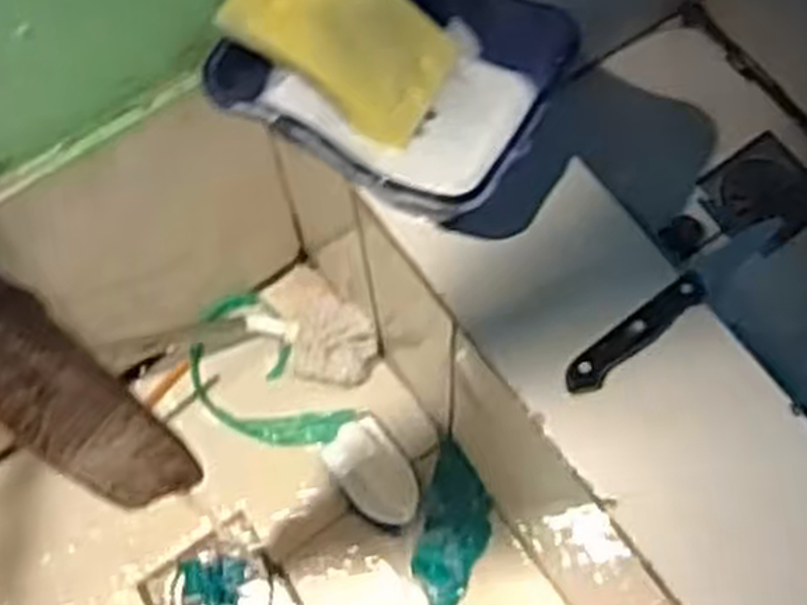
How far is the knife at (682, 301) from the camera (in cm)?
67.8
